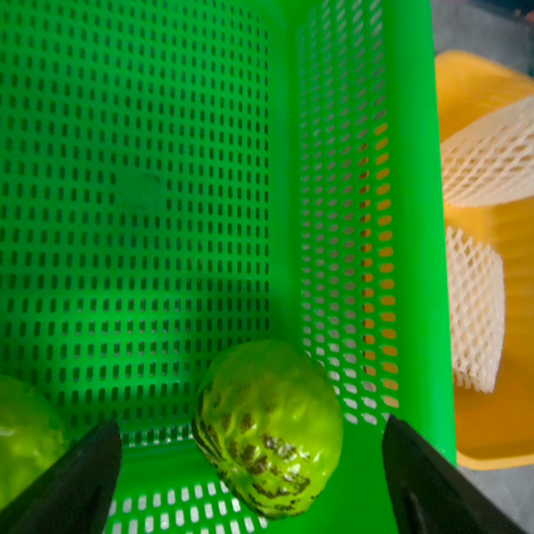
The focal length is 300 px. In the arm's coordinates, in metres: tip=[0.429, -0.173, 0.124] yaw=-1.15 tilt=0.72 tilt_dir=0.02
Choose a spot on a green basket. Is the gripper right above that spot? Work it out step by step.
Green basket: pixel (141, 180)
Going straight down, the gripper lands at: (230, 406)
Error right in the picture ≈ -0.044 m
Error up in the picture ≈ 0.114 m
Picture right, in the arm's axes = (cos(yaw), sin(yaw)) = (cos(-1.15), sin(-1.15)) = (0.408, -0.913)
Picture up, in the arm's axes = (-sin(yaw), cos(yaw)) = (0.913, 0.408)
Move = error right × picture right + error up × picture up = -0.044 × (0.408, -0.913) + 0.114 × (0.913, 0.408) = (0.086, 0.087) m
Target = tip + move = (0.429, -0.173) + (0.086, 0.087) = (0.515, -0.086) m
Length of the move = √(0.086² + 0.087²) = 0.122 m
Lined up (within 0.02 m)? 0.122 ≥ 0.02, so no
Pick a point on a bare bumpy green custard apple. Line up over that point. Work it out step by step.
Bare bumpy green custard apple: pixel (268, 419)
Going straight down, the gripper lands at: (230, 406)
Error right in the picture ≈ 0.014 m
Error up in the picture ≈ -0.004 m
Picture right, in the arm's axes = (cos(yaw), sin(yaw)) = (cos(-1.15), sin(-1.15)) = (0.408, -0.913)
Picture up, in the arm's axes = (-sin(yaw), cos(yaw)) = (0.913, 0.408)
Move = error right × picture right + error up × picture up = 0.014 × (0.408, -0.913) + (-0.004) × (0.913, 0.408) = (0.002, -0.014) m
Target = tip + move = (0.429, -0.173) + (0.002, -0.014) = (0.431, -0.187) m
Length of the move = √(0.002² + (-0.014)²) = 0.014 m
Lined up to begin with (within 0.02 m)? 0.014 < 0.02, so yes
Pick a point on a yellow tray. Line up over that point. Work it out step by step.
Yellow tray: pixel (524, 425)
Going straight down, the gripper lands at: (230, 406)
Error right in the picture ≈ 0.219 m
Error up in the picture ≈ -0.033 m
Picture right, in the arm's axes = (cos(yaw), sin(yaw)) = (cos(-1.15), sin(-1.15)) = (0.408, -0.913)
Picture up, in the arm's axes = (-sin(yaw), cos(yaw)) = (0.913, 0.408)
Move = error right × picture right + error up × picture up = 0.219 × (0.408, -0.913) + (-0.033) × (0.913, 0.408) = (0.059, -0.213) m
Target = tip + move = (0.429, -0.173) + (0.059, -0.213) = (0.488, -0.386) m
Length of the move = √(0.059² + (-0.213)²) = 0.221 m
Lined up to begin with (within 0.02 m)? 0.221 ≥ 0.02, so no
